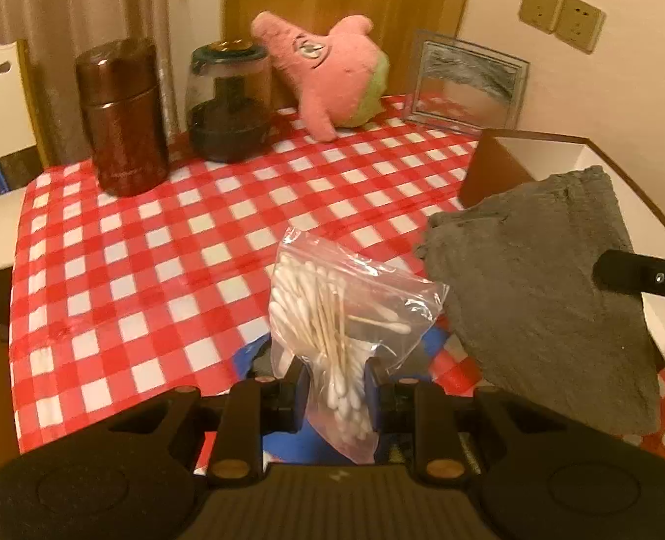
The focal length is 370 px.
The spot at (303, 264) appears at a camera distance of 6.8 inches.
The checked bench located at (153, 268) lies at roughly 14.2 inches from the camera.
The spot at (577, 106) appears at a camera distance of 19.3 inches.
In the depth comparison of the spot at (41, 339) and the spot at (123, 144), the closer one is the spot at (41, 339).
